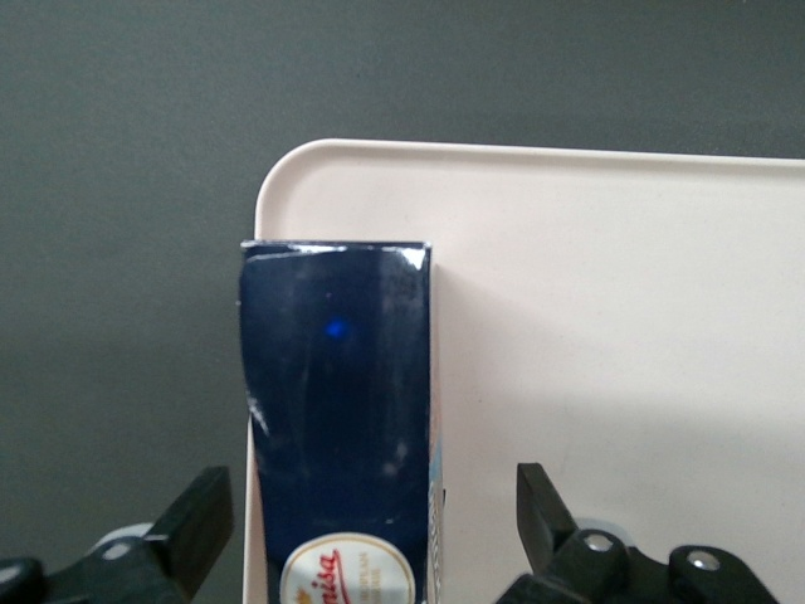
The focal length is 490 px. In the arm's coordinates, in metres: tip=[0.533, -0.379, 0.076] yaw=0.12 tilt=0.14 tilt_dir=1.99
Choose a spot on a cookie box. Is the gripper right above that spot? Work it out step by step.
Cookie box: pixel (340, 414)
Going straight down, the gripper lands at: (370, 464)
Offset right in the picture: about -0.005 m
Offset up in the picture: about 0.025 m
Picture right, in the arm's axes = (cos(yaw), sin(yaw)) = (cos(0.12), sin(0.12)) = (0.993, 0.120)
Picture up, in the arm's axes = (-sin(yaw), cos(yaw)) = (-0.120, 0.993)
Move = offset right * picture right + offset up * picture up = -0.005 * (0.993, 0.120) + 0.025 * (-0.120, 0.993) = (-0.008, 0.024) m
Target = tip + move = (0.533, -0.379) + (-0.008, 0.024) = (0.525, -0.355) m
Distance to move = sqrt((-0.008)^2 + 0.024^2) = 0.025 m
Lined up (within 0.02 m)? 0.025 >= 0.02, so no
